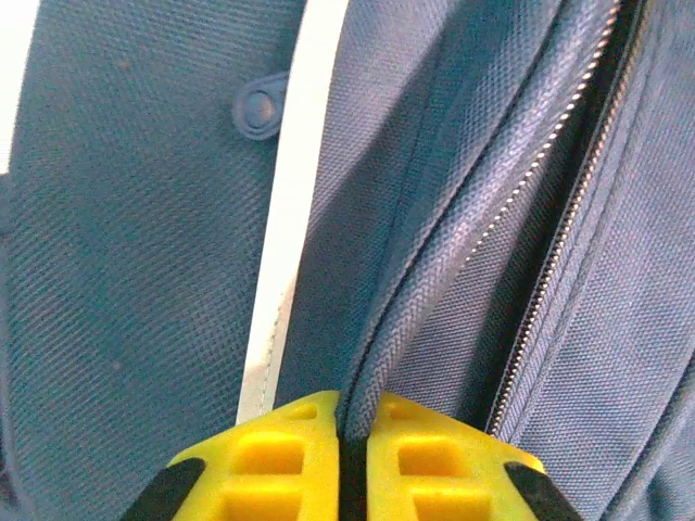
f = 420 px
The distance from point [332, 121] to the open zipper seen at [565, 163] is 5.1 cm.
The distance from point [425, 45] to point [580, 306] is 6.9 cm.
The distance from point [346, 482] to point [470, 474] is 2.2 cm.
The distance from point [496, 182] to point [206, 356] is 8.5 cm.
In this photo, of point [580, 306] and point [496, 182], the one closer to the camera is point [496, 182].
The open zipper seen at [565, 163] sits 8.7 cm from the camera.
